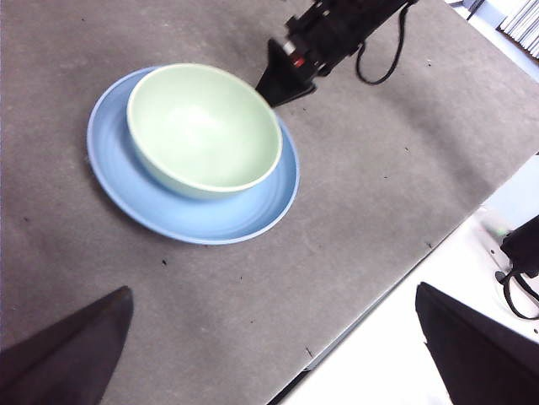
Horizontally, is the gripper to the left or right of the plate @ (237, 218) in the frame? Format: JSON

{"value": "right"}

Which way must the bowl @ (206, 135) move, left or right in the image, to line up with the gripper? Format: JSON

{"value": "right"}

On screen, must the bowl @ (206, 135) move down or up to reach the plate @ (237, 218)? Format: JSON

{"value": "down"}

